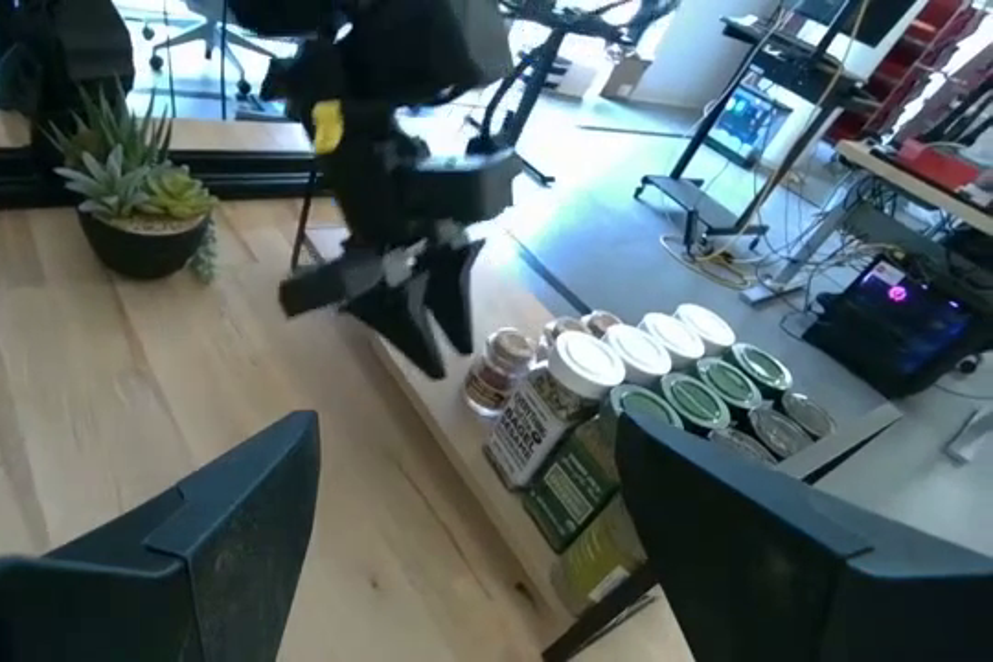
How far away is the jar at (501, 366) from the hand's fingertips? (Unit: inches)

The jar at (501, 366) is 13.1 inches away.

State whether the dark pot at (140, 256) appears left or right of the gripper.

left

How far ahead, along the approach direction, is the dark pot at (140, 256) from the gripper fingers? (Unit: inches)

That'd be 14.6 inches.

